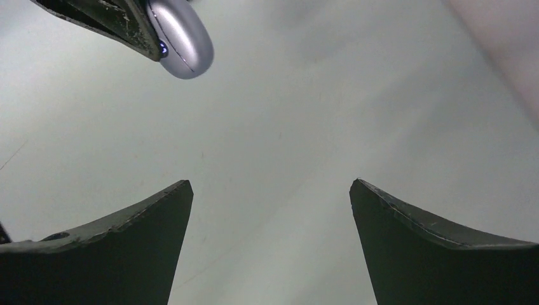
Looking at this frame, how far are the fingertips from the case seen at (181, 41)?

~0.132 meters

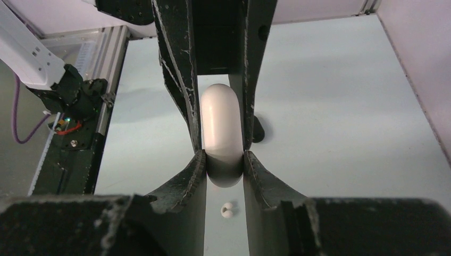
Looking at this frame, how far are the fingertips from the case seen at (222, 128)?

~0.023 meters

